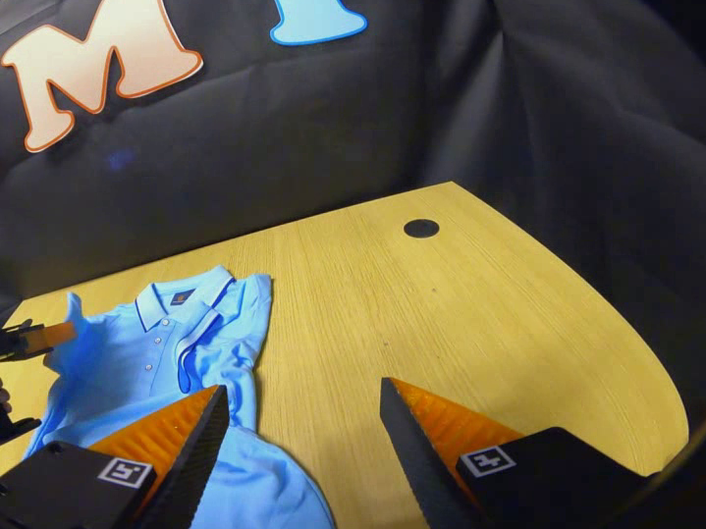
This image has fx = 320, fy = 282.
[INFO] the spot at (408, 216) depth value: 51.7 cm
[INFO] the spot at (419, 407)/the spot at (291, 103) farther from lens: the spot at (291, 103)
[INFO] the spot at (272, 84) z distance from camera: 41.0 cm
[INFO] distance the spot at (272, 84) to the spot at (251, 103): 4.9 cm
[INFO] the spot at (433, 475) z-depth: 7.5 cm
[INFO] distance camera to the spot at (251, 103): 41.8 cm
